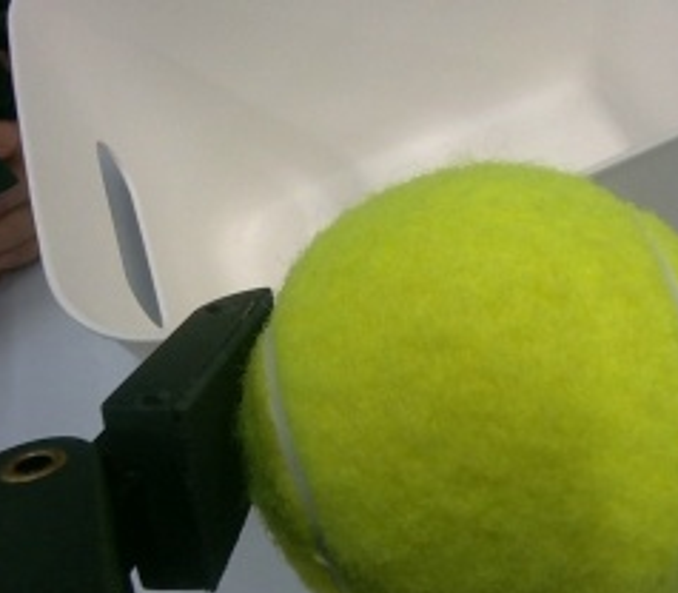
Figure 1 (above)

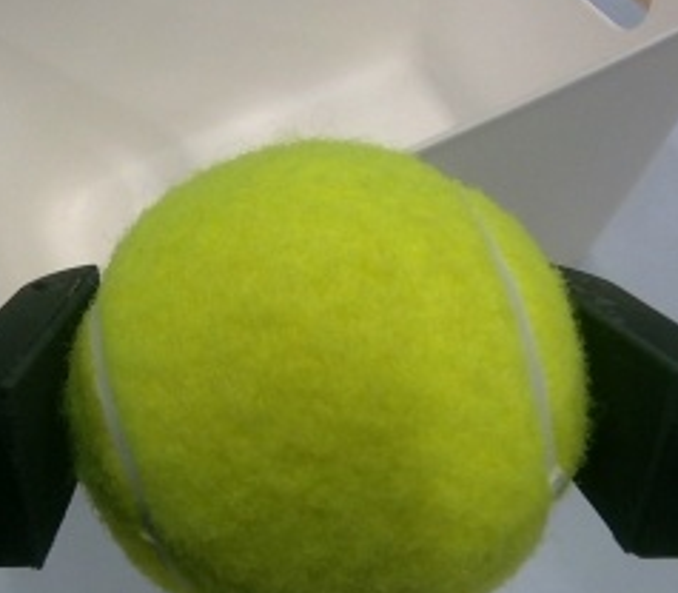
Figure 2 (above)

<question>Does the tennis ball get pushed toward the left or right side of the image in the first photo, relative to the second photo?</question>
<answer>right</answer>
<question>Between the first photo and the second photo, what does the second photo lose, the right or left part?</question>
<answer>left</answer>
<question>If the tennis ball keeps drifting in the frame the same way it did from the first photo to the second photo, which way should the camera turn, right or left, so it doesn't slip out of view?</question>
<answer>left</answer>
